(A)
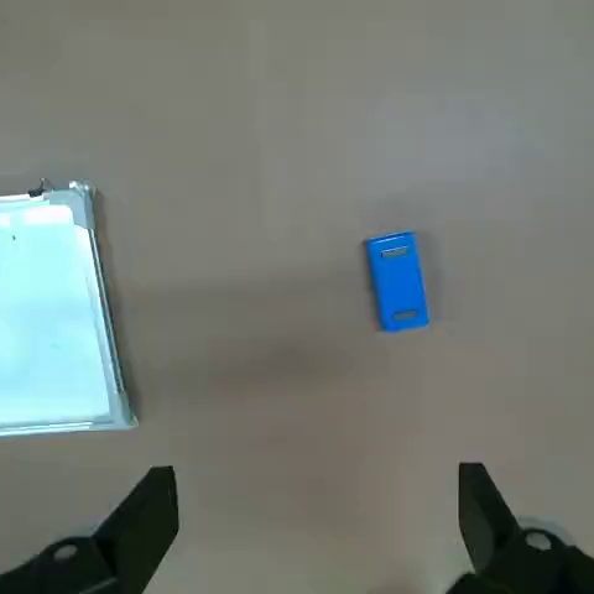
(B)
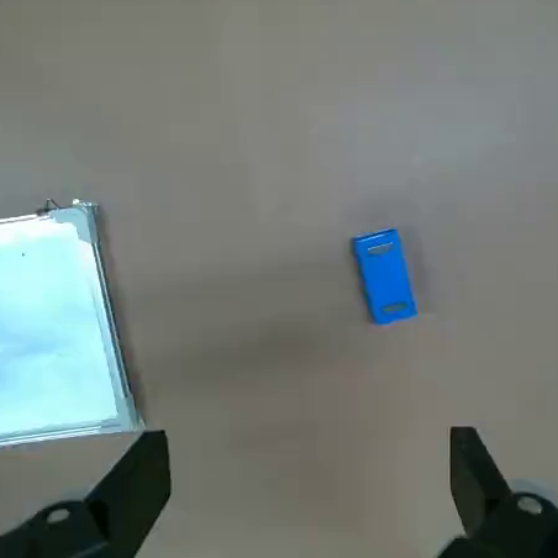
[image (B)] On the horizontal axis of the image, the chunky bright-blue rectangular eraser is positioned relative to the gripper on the right.
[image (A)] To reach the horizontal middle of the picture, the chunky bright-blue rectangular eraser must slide left.
